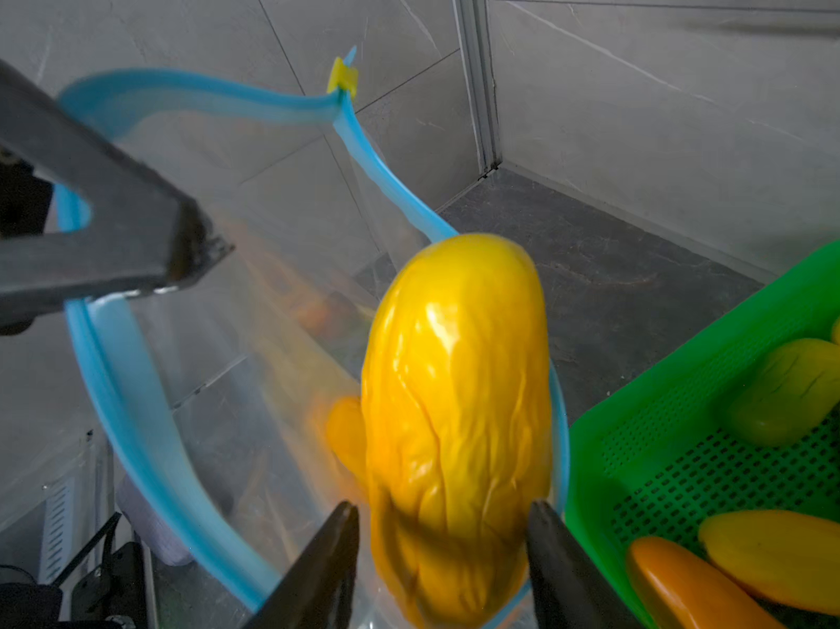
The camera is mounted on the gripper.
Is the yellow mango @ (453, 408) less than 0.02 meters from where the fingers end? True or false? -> false
